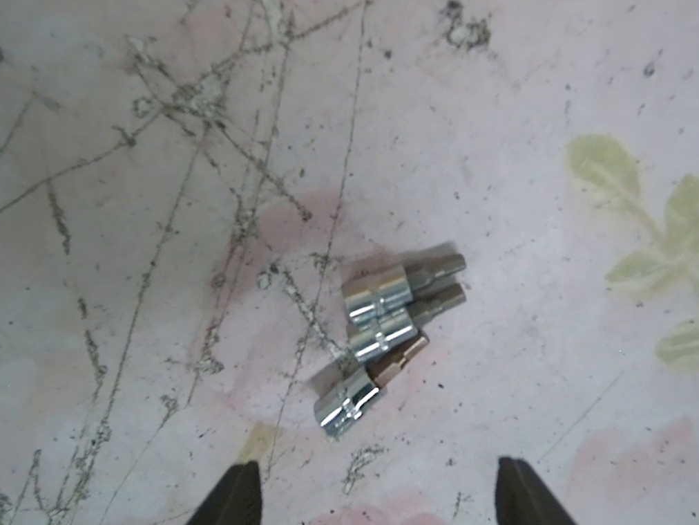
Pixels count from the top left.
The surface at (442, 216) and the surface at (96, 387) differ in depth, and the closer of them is the surface at (442, 216).
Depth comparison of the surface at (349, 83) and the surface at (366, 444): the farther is the surface at (366, 444).
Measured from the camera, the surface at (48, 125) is eleven centimetres away.
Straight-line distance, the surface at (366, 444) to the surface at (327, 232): seven centimetres.
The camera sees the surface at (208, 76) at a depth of eleven centimetres.
